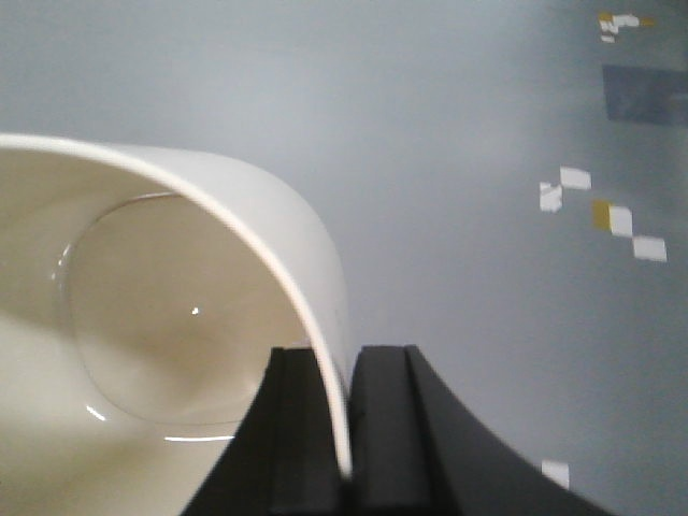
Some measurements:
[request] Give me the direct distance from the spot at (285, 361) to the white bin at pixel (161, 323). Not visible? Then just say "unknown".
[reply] 92 millimeters
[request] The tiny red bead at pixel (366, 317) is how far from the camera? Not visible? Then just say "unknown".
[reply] unknown
